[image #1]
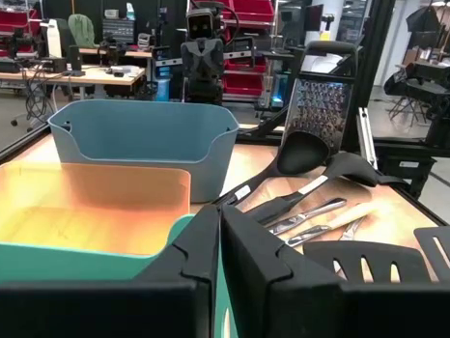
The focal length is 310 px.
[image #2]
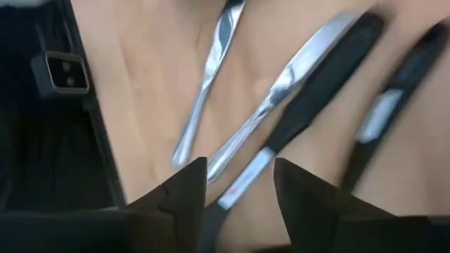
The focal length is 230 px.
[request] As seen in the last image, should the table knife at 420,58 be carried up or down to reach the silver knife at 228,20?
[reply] up
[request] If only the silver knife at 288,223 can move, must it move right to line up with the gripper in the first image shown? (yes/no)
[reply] no
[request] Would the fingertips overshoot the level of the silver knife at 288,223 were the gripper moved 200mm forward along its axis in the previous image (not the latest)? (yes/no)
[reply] no
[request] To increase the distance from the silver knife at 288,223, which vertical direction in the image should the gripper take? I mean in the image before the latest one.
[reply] up
